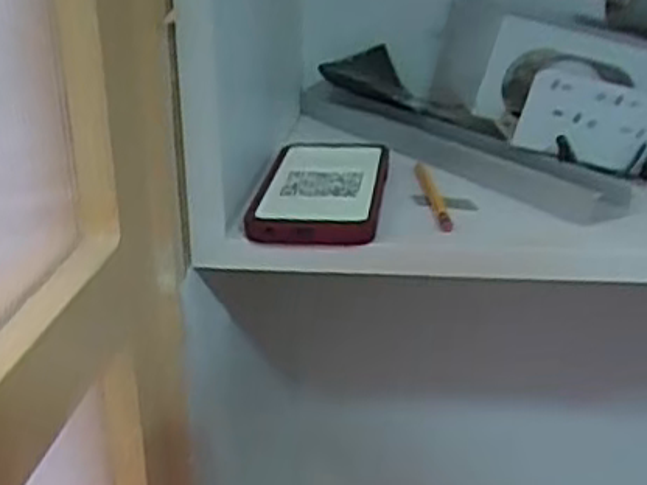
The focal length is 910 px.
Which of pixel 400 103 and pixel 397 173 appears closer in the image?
pixel 397 173

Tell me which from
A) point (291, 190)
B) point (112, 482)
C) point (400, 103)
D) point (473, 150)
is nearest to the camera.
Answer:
point (112, 482)

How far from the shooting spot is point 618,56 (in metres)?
0.719

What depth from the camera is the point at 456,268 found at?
54.9 cm

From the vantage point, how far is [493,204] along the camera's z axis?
0.607 m

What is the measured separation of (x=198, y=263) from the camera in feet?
1.837

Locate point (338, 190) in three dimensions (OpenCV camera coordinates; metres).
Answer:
(0.010, -0.035, 0.615)

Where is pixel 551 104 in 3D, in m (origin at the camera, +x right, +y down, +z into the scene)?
(0.161, -0.097, 0.647)

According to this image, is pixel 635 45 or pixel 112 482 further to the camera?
pixel 635 45

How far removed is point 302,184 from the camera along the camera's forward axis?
0.612 m

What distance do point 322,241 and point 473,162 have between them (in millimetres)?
162

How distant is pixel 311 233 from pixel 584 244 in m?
0.163

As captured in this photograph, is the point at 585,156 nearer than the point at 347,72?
Yes

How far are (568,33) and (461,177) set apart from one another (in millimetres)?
169

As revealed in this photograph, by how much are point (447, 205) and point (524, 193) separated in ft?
0.170

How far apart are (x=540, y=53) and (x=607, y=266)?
251mm

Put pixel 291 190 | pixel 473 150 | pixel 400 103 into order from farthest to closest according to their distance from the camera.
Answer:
pixel 400 103, pixel 473 150, pixel 291 190

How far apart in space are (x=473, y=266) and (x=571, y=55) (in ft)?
0.858

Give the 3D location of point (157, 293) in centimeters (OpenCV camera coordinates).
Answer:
(-9.7, 3.0, 52.6)

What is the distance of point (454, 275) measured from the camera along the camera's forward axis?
0.555m

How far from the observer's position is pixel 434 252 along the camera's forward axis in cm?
54.9

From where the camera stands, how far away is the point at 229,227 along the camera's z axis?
0.550 m

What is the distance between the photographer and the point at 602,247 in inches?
21.62
